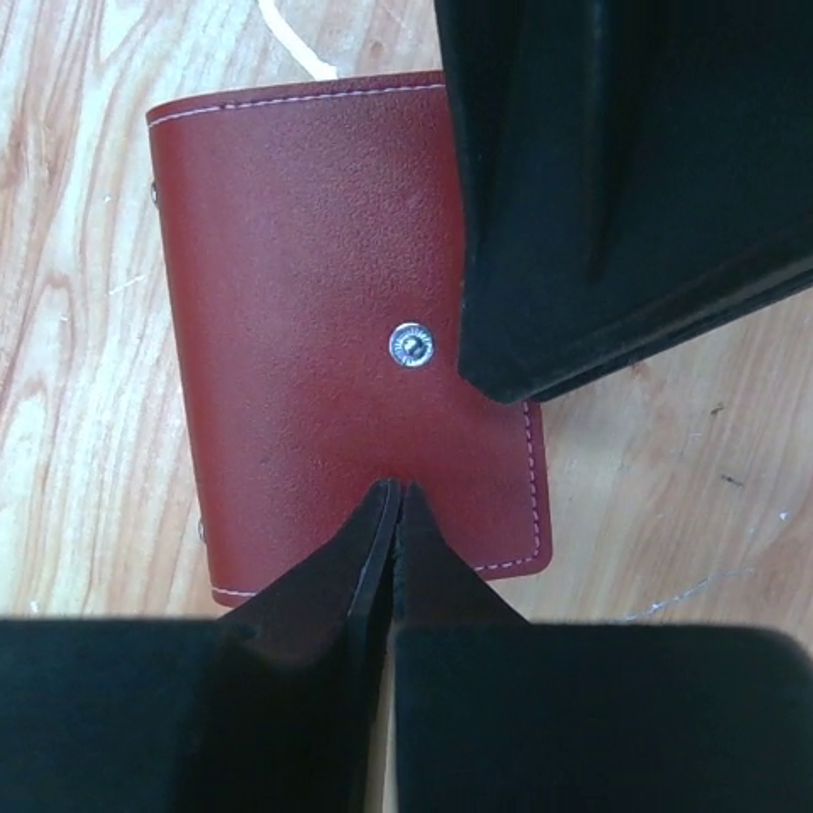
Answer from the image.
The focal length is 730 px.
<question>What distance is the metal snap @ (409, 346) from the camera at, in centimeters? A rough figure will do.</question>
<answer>15</answer>
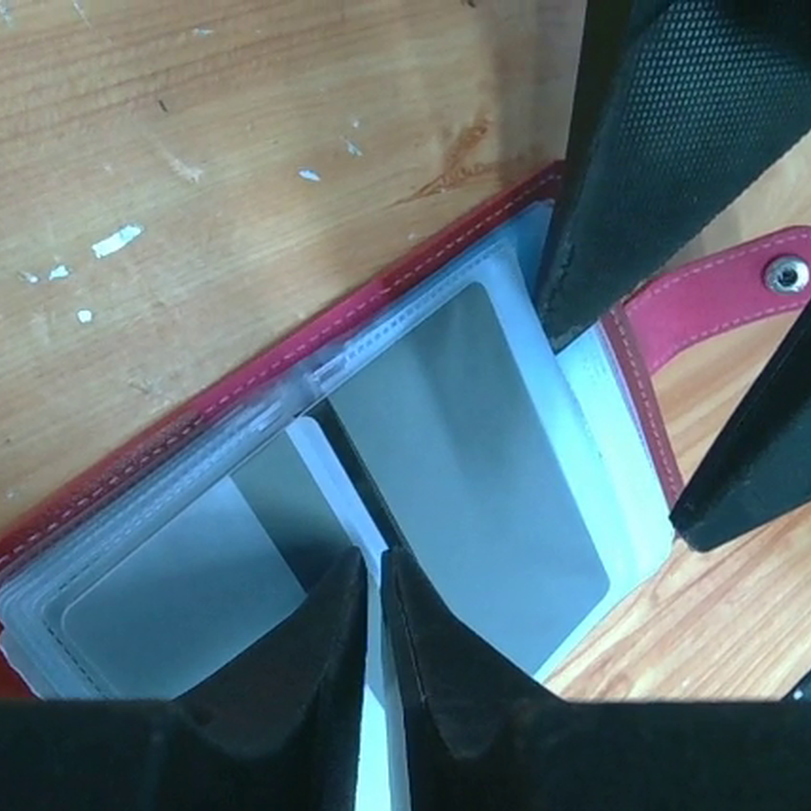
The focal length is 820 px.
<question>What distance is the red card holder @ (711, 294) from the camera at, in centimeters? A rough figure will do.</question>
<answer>20</answer>
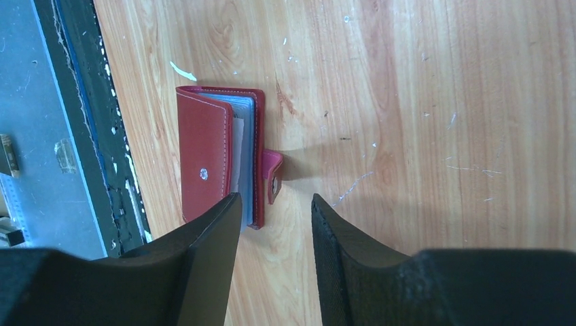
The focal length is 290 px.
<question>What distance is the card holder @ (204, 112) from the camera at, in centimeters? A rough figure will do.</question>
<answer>19</answer>
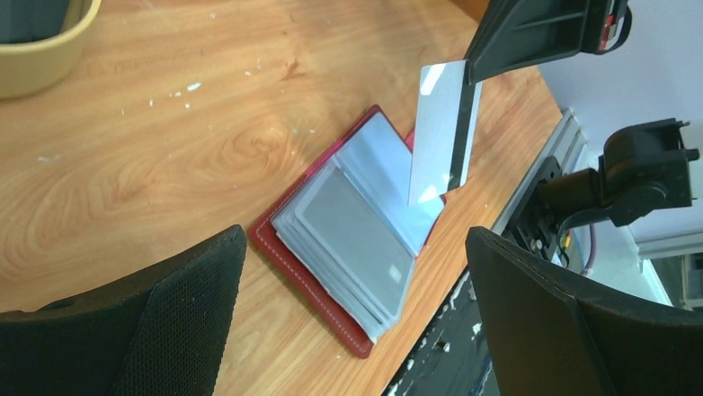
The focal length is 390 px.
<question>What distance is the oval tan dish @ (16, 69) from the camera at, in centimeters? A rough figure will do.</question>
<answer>14</answer>
